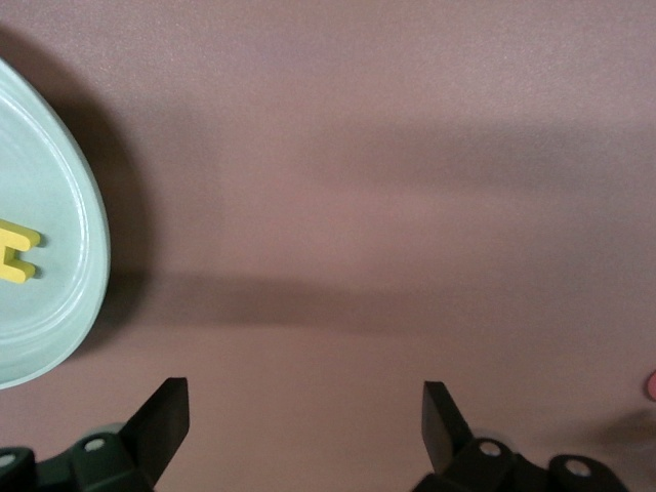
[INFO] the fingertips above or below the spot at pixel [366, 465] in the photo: above
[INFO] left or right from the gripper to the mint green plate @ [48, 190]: left
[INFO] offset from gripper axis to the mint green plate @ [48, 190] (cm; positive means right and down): (-13.6, -9.0)
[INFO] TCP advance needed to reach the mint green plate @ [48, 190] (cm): 4.8
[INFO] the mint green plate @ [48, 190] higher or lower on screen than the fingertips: higher
